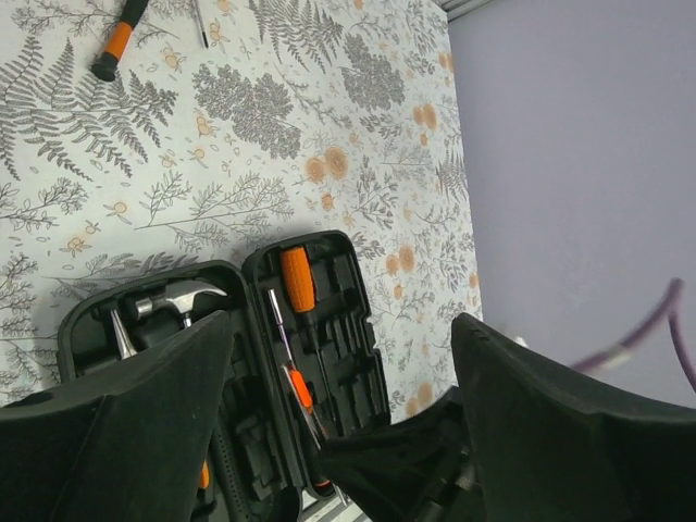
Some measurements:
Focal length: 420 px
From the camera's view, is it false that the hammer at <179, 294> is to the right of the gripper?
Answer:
Yes
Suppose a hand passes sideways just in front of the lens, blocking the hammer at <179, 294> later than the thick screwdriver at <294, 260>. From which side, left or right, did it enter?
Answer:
Right
